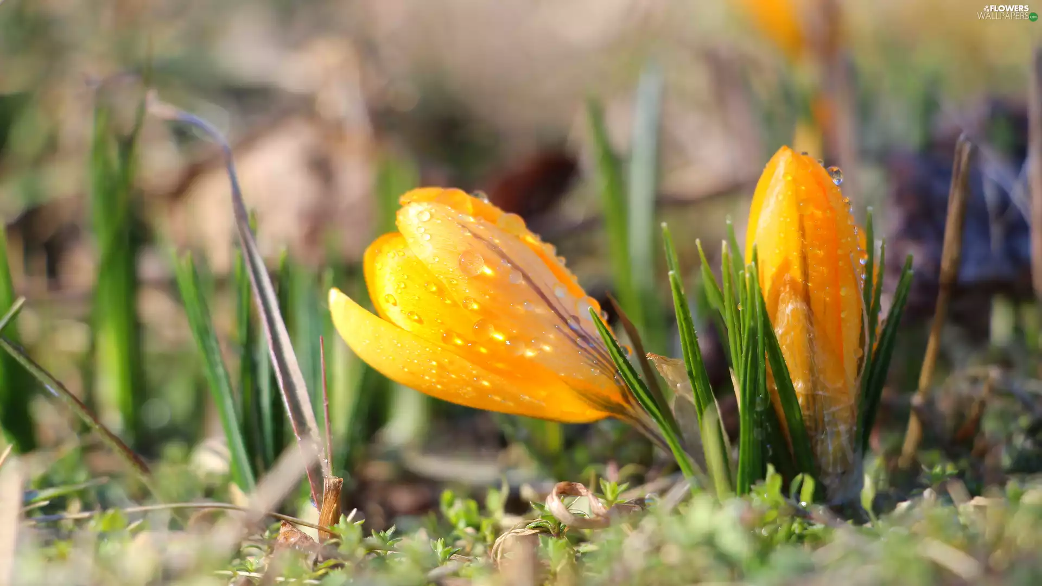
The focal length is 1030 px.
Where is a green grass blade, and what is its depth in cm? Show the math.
Position in the image: (115, 279)
Endpoints: (99, 97), (121, 432)
Size in pixels = √((121 − 99)² + (432 − 97)²) = 336 px
Actual size ≈ 6.5 cm
Distance = focal length × actual size / size in pixels = 1030 × 6.5 / 336 = 19.9 cm
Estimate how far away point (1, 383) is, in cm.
17.4
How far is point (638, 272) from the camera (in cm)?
21.5
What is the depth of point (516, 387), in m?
0.141
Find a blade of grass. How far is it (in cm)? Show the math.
Position in the image: (268, 314)
Endpoints: (190, 114), (318, 505)
Size in pixels = √((318 − 190)² + (505 − 114)²) = 411 px
Actual size ≈ 6.0 cm
Distance = focal length × actual size / size in pixels = 1030 × 6.0 / 411 = 15.0 cm
